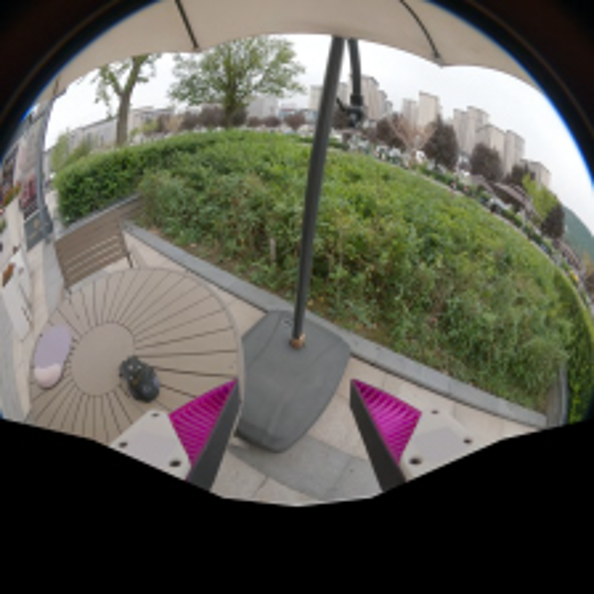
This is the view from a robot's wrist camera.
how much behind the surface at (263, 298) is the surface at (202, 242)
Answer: About 47.1 cm.
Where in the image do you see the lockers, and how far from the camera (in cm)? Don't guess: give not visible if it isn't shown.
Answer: not visible
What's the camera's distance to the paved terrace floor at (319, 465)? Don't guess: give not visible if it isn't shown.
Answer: About 96.8 cm.
